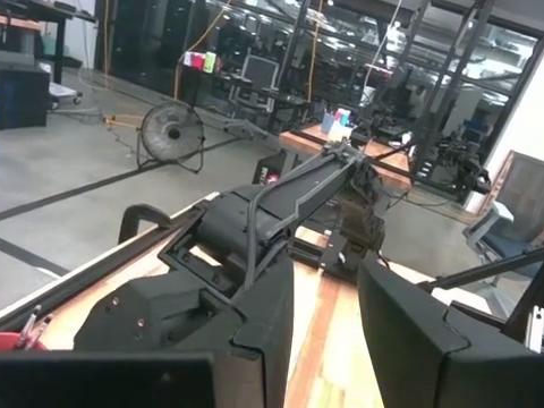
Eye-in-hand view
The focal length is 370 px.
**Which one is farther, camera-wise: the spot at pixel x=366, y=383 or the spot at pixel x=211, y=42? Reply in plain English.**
Of the spot at pixel x=366, y=383 and the spot at pixel x=211, y=42, the one with the larger depth is the spot at pixel x=211, y=42.

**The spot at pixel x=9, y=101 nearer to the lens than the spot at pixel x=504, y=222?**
no

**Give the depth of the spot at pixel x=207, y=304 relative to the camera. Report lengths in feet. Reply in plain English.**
The depth of the spot at pixel x=207, y=304 is 0.9 feet.

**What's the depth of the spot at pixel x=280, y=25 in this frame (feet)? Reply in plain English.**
From the lens, the spot at pixel x=280, y=25 is about 14.9 feet away.

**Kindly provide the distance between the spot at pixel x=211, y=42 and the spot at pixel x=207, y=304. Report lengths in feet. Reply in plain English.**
Between the spot at pixel x=211, y=42 and the spot at pixel x=207, y=304, the distance is 16.5 feet.

